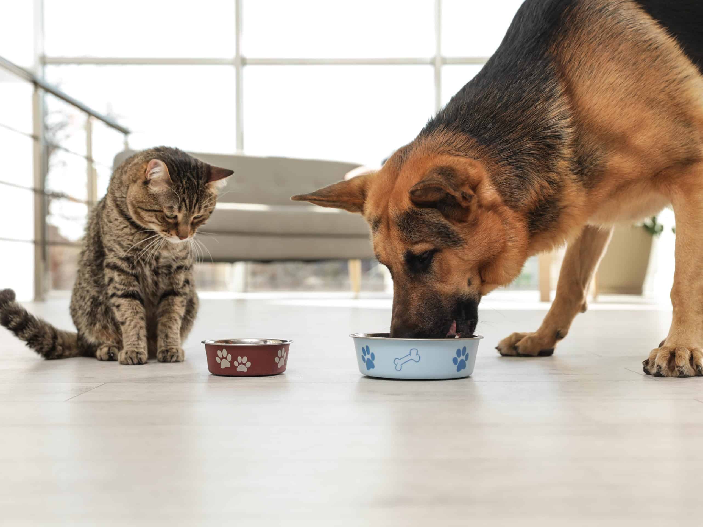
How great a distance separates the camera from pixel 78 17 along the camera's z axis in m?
8.78

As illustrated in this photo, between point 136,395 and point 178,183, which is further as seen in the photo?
point 178,183

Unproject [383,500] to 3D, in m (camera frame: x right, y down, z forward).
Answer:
(0.03, 0.25, 0.73)

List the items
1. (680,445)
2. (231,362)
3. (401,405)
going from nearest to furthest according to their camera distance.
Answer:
(680,445) → (401,405) → (231,362)

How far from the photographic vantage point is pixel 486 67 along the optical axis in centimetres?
199

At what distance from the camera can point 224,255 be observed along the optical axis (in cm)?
607

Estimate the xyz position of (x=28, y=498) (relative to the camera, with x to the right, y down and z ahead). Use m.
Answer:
(-0.34, 0.25, 0.75)

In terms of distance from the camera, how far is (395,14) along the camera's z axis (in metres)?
8.91

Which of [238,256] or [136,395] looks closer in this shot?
[136,395]

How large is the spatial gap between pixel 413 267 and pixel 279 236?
4626 mm

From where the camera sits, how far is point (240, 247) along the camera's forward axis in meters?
6.10

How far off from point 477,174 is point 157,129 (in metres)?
7.66

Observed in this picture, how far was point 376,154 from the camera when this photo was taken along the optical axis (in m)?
8.74

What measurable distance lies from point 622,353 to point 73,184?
19.9ft

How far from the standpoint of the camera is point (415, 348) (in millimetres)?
1576

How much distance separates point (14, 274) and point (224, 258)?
1868 millimetres

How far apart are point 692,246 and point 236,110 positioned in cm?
763

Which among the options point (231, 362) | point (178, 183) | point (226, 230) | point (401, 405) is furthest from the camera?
point (226, 230)

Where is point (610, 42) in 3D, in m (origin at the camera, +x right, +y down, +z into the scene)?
(0.67, -0.57, 1.80)

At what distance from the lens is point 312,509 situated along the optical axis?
707 millimetres

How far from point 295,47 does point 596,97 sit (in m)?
7.57

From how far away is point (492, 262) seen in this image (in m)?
1.73

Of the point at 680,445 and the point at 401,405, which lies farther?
the point at 401,405
